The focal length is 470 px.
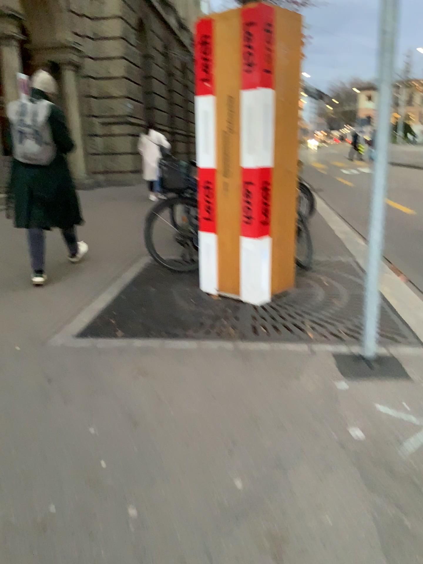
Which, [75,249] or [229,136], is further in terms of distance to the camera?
[75,249]

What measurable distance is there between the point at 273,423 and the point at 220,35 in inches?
103

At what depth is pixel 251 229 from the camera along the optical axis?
134 inches

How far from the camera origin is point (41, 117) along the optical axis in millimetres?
3812

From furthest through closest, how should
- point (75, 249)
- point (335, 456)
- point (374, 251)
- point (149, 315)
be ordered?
point (75, 249)
point (149, 315)
point (374, 251)
point (335, 456)

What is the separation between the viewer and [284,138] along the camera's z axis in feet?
10.7

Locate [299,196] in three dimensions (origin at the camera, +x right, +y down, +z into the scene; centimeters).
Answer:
(90, -81, 472)

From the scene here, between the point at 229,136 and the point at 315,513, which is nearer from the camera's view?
the point at 315,513

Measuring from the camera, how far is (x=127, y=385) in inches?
91.5

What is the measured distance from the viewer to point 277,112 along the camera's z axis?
319cm

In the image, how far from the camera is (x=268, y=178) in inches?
128

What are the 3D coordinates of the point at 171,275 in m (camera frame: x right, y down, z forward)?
(-0.36, 0.00, 4.31)

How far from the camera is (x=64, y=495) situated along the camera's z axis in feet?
5.22

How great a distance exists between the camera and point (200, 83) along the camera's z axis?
340cm

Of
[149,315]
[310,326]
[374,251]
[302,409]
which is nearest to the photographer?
[302,409]

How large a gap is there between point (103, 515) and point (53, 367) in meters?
1.18

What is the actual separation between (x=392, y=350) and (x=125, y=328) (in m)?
1.66

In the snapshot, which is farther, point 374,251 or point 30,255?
point 30,255

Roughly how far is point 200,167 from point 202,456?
2.37m

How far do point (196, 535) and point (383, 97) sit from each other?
6.45 ft

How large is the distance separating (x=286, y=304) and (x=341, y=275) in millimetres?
932

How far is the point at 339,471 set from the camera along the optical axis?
5.52 feet

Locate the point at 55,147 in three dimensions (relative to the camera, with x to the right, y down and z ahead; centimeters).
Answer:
(-132, -109, 396)
